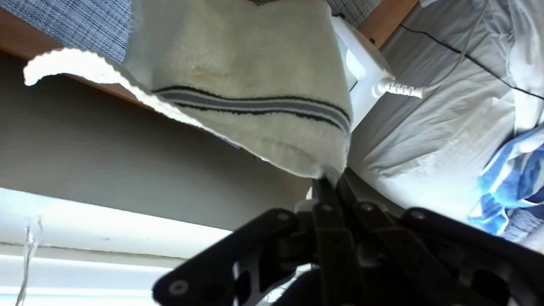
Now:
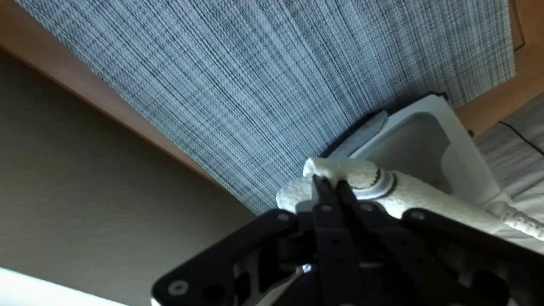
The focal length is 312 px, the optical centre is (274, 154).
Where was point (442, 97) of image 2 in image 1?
[339, 17]
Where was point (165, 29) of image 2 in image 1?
[124, 11]
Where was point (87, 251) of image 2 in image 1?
[114, 186]
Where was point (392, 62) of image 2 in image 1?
out of view
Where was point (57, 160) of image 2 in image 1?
[71, 129]
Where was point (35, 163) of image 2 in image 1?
[56, 134]
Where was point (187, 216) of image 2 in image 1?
[179, 157]
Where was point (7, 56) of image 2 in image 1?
[15, 57]
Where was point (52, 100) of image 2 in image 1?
[55, 84]
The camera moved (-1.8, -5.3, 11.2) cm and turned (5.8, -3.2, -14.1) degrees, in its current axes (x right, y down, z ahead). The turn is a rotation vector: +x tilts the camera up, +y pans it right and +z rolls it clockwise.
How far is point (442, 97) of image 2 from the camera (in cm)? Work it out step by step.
In image 1: (339, 17)
Lens distortion: small
Corrected for the turn = (339, 17) rotated by (-5.8, 3.2, 14.1) degrees = (382, 72)
Shift in x = 382 - 442 = -60 px
Pixels from centre = 382 - 274 = 108 px
Depth = (focal length * move right - pixels from centre * move ahead) / shift = (312 * (-1.8) - 108 * 11.2) / (-60) = (-561.6 - 1209.6) / (-60) = -1771.2 / (-60) = 29.5 cm
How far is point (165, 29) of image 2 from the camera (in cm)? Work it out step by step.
In image 1: (124, 11)
Lens distortion: small
Corrected for the turn = (124, 11) rotated by (-5.8, 3.2, 14.1) degrees = (183, 22)
Shift in x = 183 - 165 = 18 px
Pixels from centre = 183 - 274 = -91 px
Depth = (focal length * move right - pixels from centre * move ahead) / shift = (312 * (-1.8) - (-91) * 11.2) / 18 = (-561.6 - (-1019.2)) / 18 = 457.6 / 18 = 25.4 cm
